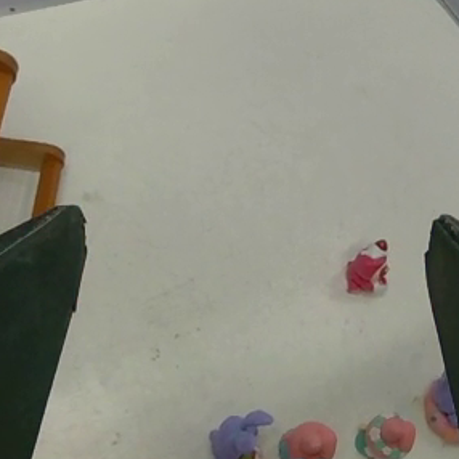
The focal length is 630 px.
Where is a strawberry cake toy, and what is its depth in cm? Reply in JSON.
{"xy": [368, 270], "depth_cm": 65.5}
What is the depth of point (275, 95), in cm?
80.5
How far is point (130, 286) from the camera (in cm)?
62.0
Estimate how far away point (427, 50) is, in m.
0.936
